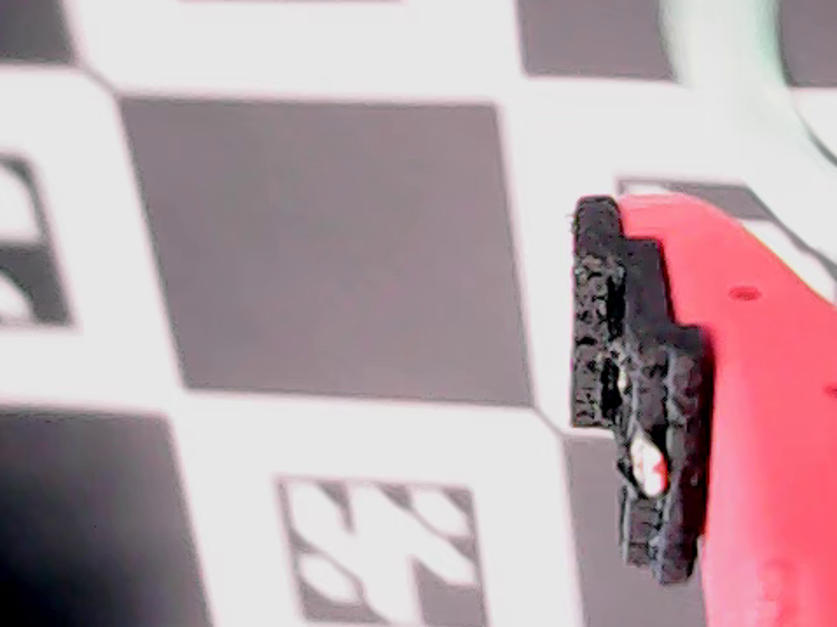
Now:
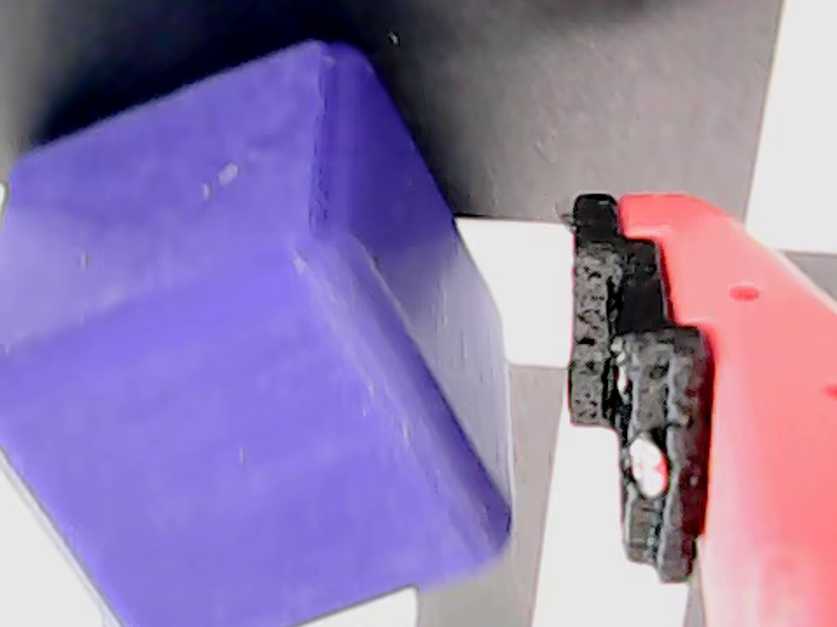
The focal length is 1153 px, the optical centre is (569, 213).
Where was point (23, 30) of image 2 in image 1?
out of view
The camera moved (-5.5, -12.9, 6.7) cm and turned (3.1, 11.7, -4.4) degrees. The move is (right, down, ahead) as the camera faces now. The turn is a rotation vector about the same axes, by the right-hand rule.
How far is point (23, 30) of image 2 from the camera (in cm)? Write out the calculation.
In image 1: out of view, so can't triangulate
Estimated depth ≈ 10.8 cm
